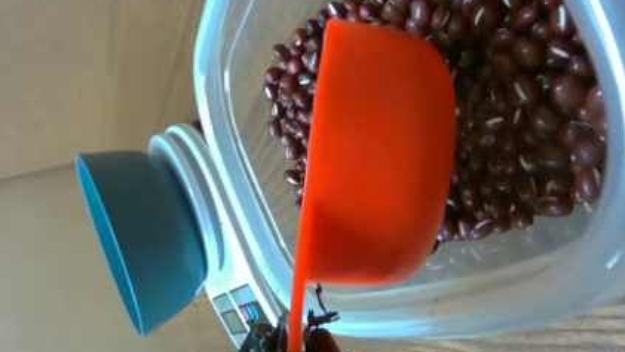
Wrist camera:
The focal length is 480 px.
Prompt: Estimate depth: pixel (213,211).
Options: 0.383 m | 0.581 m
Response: 0.383 m

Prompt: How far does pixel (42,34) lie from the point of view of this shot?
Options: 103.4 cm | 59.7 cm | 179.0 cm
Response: 59.7 cm

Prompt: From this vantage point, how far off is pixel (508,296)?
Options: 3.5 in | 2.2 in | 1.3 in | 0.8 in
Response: 3.5 in

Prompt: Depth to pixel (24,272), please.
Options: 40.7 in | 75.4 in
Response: 40.7 in

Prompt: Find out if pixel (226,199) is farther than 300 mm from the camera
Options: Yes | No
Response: Yes

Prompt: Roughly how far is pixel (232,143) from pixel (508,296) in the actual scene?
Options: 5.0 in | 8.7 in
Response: 5.0 in

